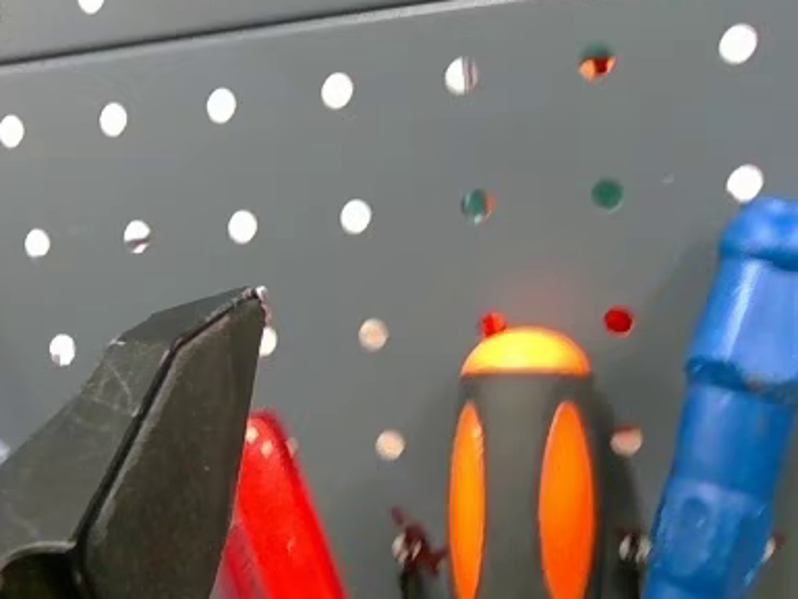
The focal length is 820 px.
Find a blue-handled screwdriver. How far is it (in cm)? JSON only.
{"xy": [734, 461], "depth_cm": 14.1}
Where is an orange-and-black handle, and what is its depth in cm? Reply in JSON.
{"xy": [515, 500], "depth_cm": 15.4}
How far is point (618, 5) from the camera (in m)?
0.157
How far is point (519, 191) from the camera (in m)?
0.170
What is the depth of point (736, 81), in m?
0.157
